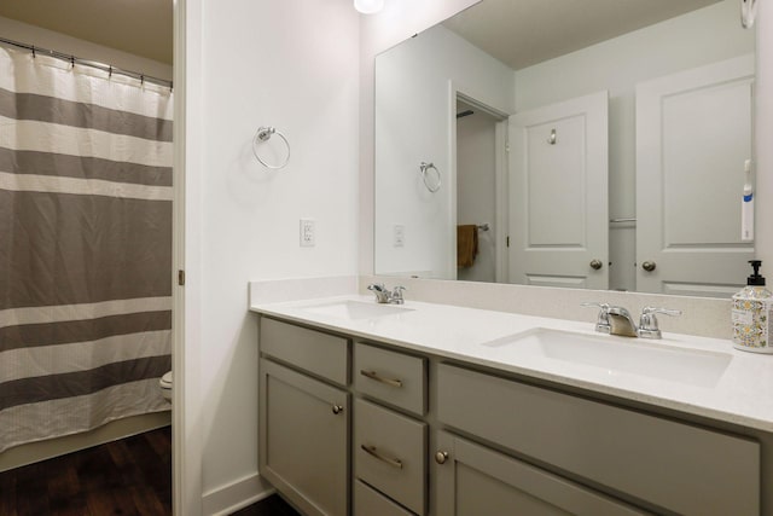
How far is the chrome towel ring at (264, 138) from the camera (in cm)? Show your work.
Edge pixels: (271, 126), (271, 169)
Real span ≈ 17.1 cm
Span in pixels = 169 - 126 = 43 px
Focal length ≈ 400 px
Distance from the camera = focal length × real span / span in pixels = 400 × 17.1 / 43 = 159.1 cm
